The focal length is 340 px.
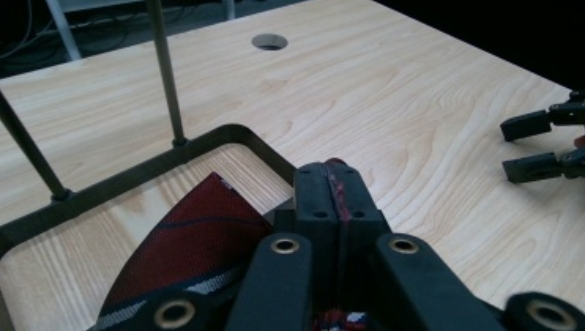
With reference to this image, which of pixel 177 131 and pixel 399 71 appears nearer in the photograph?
pixel 177 131

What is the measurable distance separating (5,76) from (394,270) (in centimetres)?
189.2

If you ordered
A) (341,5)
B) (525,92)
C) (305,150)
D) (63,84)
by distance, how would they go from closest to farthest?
1. (305,150)
2. (63,84)
3. (525,92)
4. (341,5)

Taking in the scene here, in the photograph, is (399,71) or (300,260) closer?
(300,260)

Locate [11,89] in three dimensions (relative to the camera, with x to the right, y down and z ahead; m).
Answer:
(-0.293, -0.080, 0.355)

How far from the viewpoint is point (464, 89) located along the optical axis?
423 millimetres

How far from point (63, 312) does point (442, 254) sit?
0.255 meters

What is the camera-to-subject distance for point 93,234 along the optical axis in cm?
23.5

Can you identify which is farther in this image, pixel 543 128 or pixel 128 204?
pixel 543 128

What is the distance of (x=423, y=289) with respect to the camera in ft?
0.192

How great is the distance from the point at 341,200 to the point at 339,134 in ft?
0.856

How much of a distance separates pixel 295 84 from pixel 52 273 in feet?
0.963

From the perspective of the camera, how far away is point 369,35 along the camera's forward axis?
1.668 feet

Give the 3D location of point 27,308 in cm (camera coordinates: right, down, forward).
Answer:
(-15.6, 8.4, 19.8)

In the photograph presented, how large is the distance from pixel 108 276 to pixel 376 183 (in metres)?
0.217

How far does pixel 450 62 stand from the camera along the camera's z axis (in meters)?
0.470

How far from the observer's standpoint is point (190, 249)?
0.094 metres

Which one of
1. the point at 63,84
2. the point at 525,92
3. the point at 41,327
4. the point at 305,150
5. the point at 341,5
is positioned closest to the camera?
the point at 41,327

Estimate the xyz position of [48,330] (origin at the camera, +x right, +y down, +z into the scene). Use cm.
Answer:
(-13.9, 9.4, 19.1)

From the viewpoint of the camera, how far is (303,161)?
313 millimetres

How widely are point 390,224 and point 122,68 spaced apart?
13.45 inches

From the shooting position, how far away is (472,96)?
1.356 ft

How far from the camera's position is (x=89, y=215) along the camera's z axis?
245 mm
